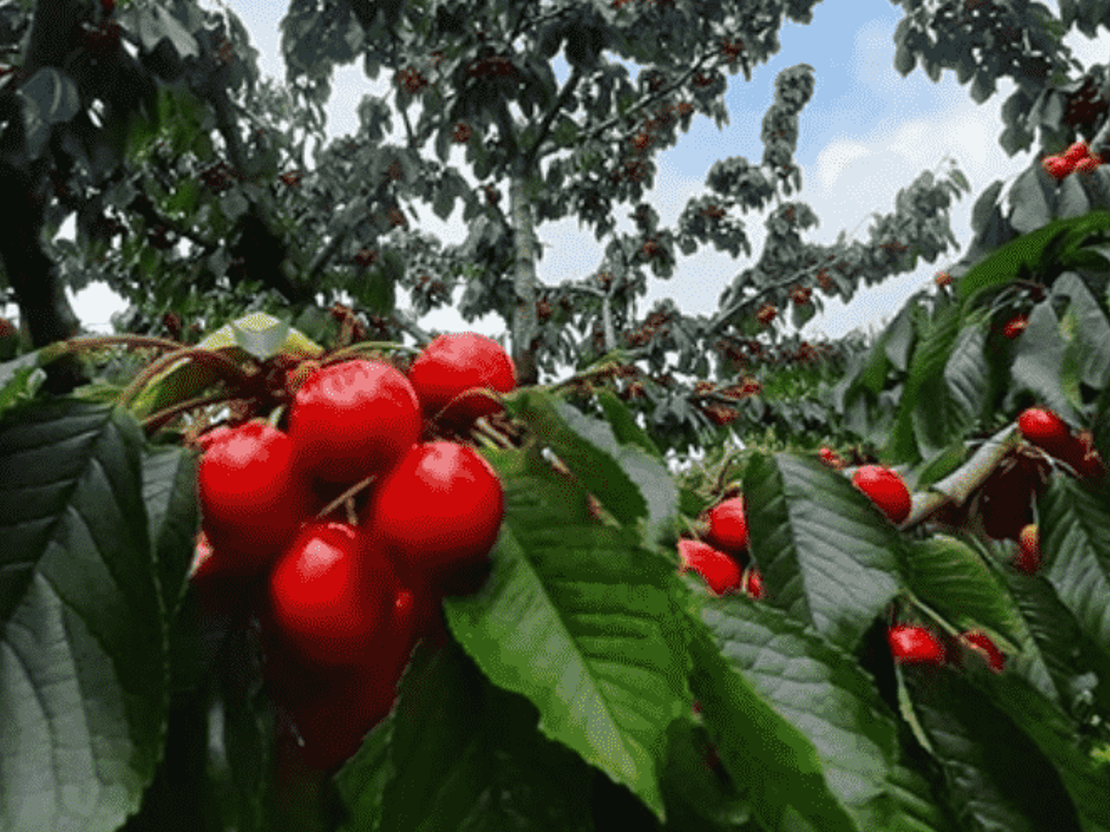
Question: Length of the cherry cluster at pixel (x=352, y=528) (longest side)?
Answer: 78 mm

Question: Does the cherry cluster at pixel (x=352, y=528) stretch wider than 40 mm? (yes/no)
Answer: Yes

Question: will need to grip the ripe red cherry at pixel (x=332, y=593), how wide is it
Answer: 22 mm

Question: Need depth of the green leaf at pixel (x=580, y=630) from the camera.
Answer: 197 mm

